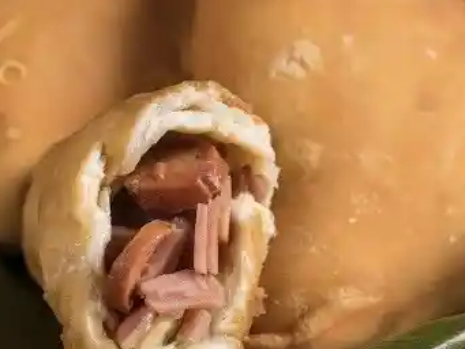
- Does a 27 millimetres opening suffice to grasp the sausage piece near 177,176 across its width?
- Yes
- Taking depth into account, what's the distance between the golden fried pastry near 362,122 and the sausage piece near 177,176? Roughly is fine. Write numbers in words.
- Sixty-two millimetres
